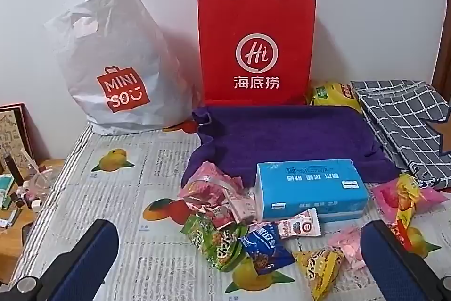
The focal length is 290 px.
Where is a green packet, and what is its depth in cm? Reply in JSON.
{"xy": [219, 247], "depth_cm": 34.6}
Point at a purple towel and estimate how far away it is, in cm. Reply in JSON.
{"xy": [238, 138], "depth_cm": 58.1}
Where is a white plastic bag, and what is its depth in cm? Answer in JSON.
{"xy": [120, 68], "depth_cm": 49.9}
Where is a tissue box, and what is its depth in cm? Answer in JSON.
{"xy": [287, 187], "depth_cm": 39.0}
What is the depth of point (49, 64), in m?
0.640
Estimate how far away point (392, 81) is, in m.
0.671
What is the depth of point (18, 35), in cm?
57.9
